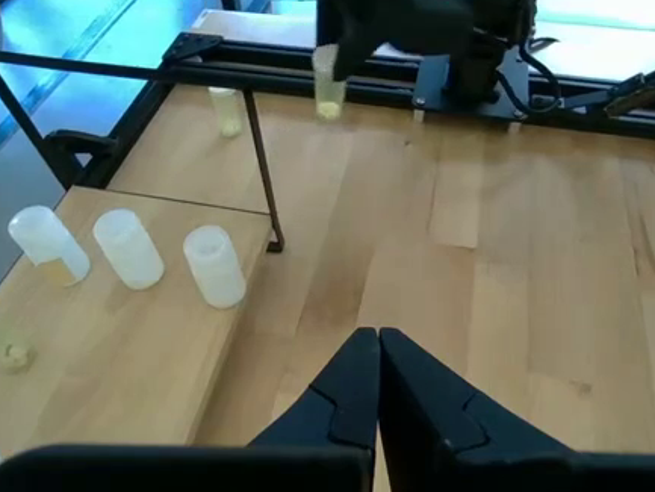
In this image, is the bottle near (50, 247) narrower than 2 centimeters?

no

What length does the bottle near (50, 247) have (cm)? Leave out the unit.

6.7

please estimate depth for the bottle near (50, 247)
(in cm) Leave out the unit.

35.4

